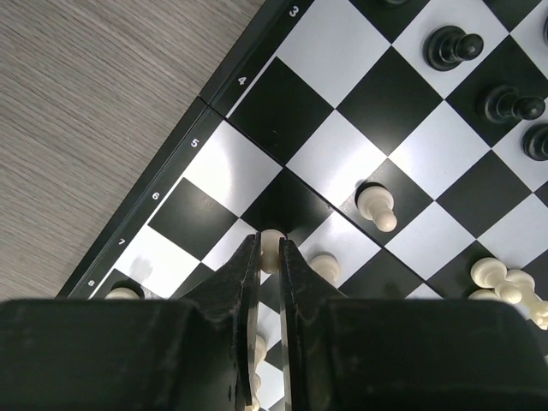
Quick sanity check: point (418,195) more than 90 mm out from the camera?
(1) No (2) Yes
(2)
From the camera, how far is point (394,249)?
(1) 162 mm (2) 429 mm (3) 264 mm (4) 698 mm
(1)
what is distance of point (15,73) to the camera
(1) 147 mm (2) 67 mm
(1)
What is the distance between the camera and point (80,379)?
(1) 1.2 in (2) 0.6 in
(1)
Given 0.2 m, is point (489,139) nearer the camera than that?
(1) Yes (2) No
(1)
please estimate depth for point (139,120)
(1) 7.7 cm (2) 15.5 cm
(2)
